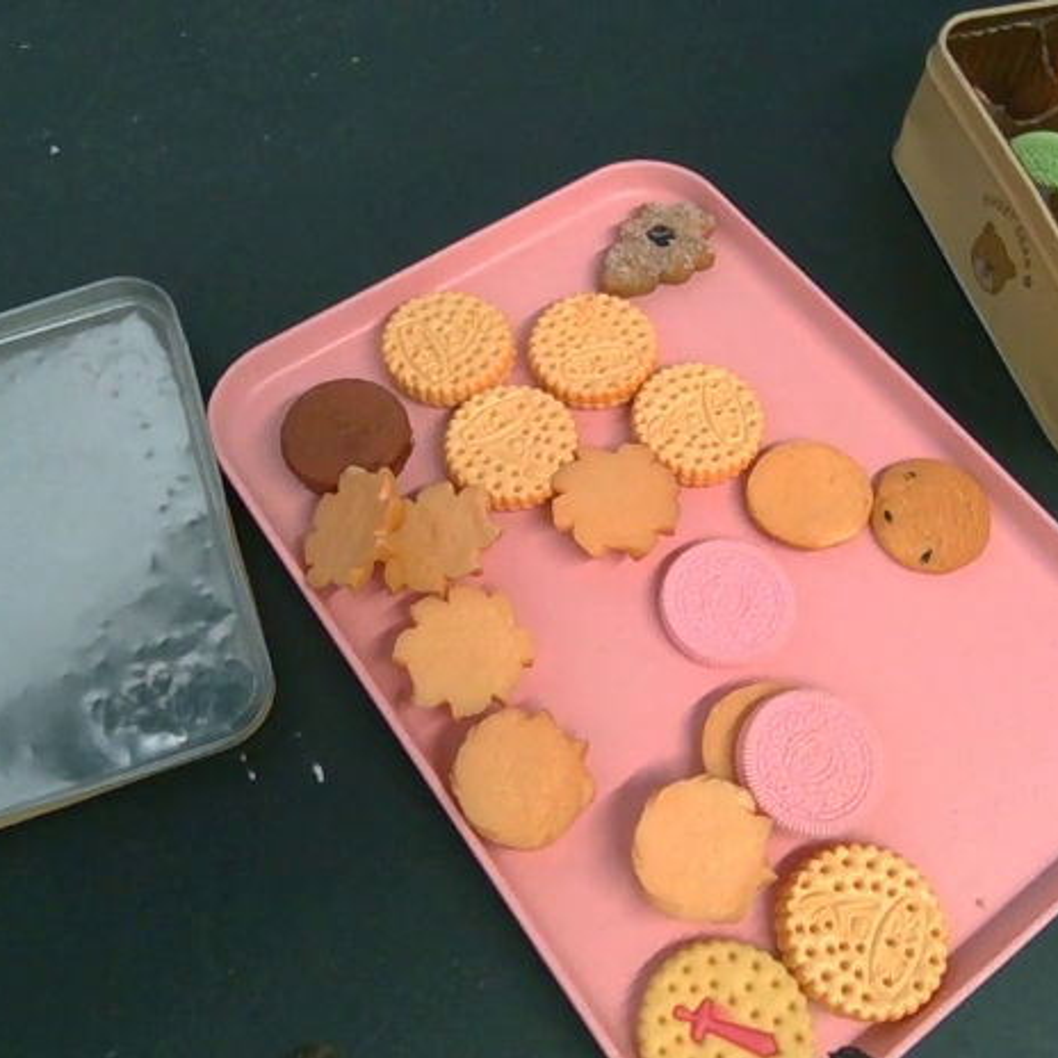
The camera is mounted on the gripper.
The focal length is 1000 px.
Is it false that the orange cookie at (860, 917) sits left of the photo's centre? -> Yes.
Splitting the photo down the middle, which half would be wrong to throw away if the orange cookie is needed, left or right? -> Right.
